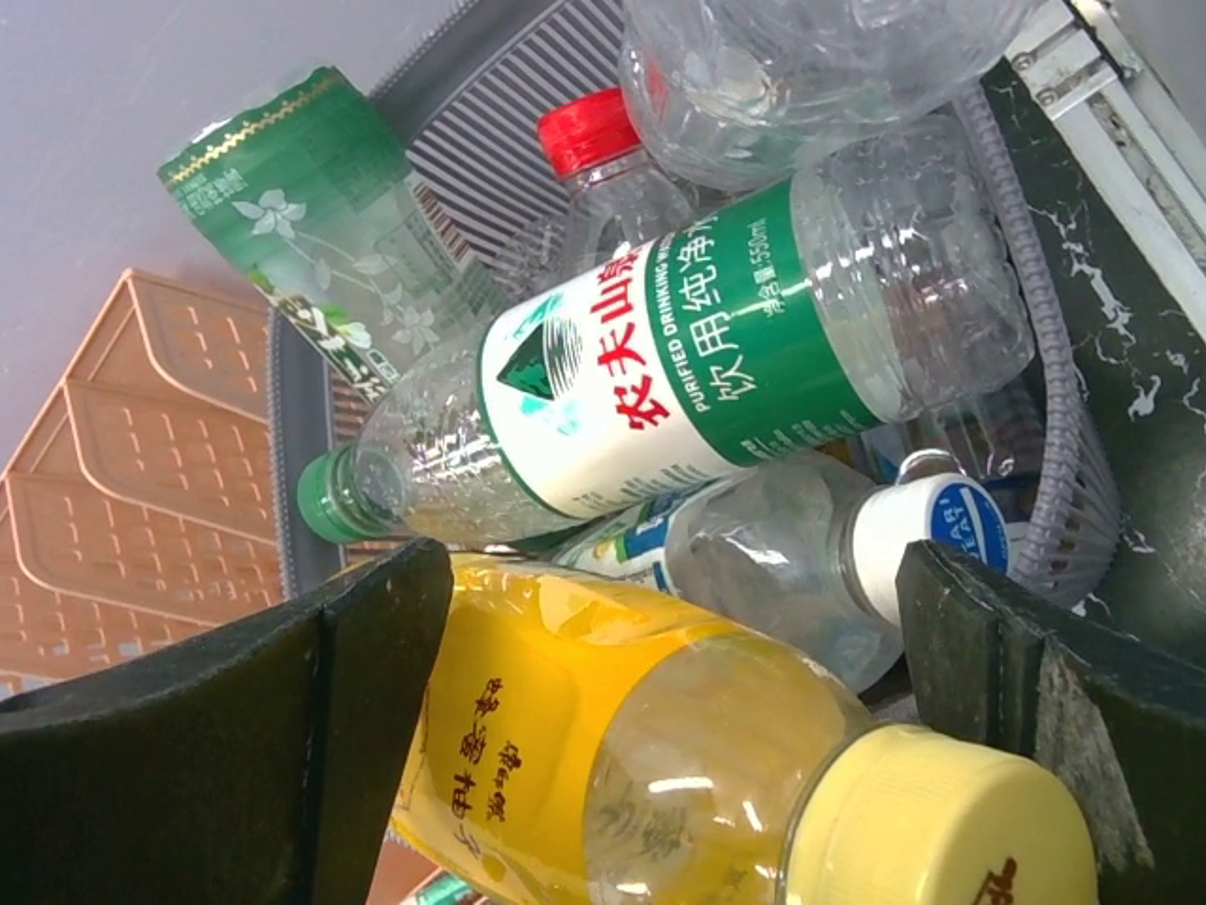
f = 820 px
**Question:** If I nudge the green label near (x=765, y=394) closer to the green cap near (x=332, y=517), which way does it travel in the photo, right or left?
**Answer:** left

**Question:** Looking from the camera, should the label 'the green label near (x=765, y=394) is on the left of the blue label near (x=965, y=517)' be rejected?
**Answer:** no

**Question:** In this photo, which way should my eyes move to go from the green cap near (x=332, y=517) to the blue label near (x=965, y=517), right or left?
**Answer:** right

